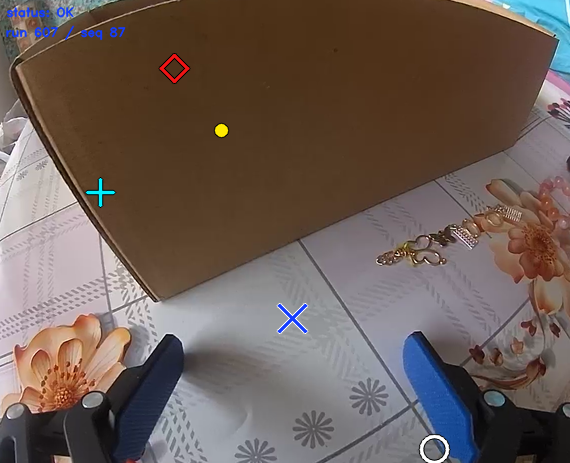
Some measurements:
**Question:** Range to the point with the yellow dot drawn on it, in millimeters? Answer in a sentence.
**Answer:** The depth of the point with the yellow dot drawn on it is 84 mm.

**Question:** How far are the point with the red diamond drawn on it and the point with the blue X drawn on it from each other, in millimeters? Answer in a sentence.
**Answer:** From the point with the red diamond drawn on it to the point with the blue X drawn on it it is 102 mm.

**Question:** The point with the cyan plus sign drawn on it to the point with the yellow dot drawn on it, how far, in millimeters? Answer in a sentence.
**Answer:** The distance separating the point with the cyan plus sign drawn on it and the point with the yellow dot drawn on it is roughly 40 mm.

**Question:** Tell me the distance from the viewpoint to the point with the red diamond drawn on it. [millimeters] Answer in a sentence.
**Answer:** The distance from the camera to the point with the red diamond drawn on it comes out to 63 mm.

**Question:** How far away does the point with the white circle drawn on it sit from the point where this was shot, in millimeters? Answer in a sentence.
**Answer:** From the lens, the point with the white circle drawn on it is about 84 mm away.

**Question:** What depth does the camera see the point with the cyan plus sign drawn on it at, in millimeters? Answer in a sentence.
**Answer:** The estimated depth of the point with the cyan plus sign drawn on it from the camera is 77 mm.

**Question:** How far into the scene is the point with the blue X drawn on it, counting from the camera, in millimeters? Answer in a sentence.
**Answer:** The camera depth at the point with the blue X drawn on it is 124 mm.

